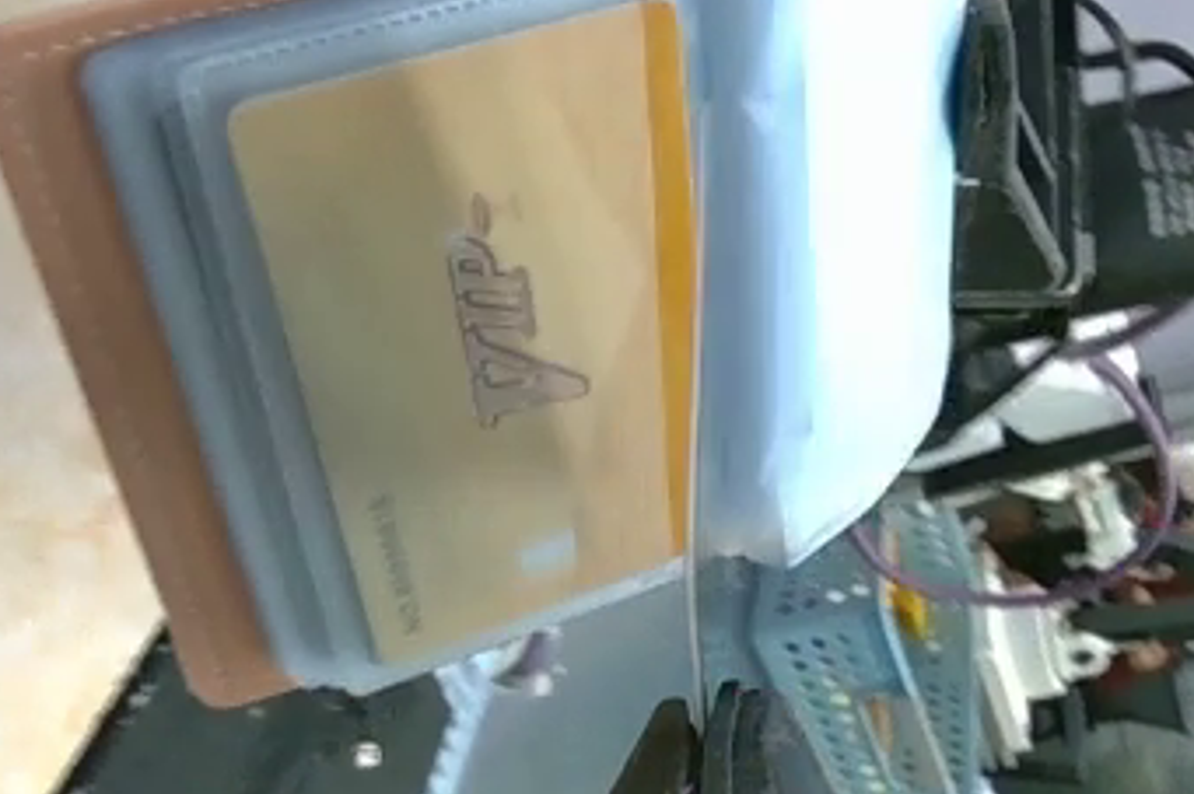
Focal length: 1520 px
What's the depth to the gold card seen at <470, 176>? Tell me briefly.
About 17.5 cm from the camera.
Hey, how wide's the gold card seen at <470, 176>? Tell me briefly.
Approximately 5.1 cm.
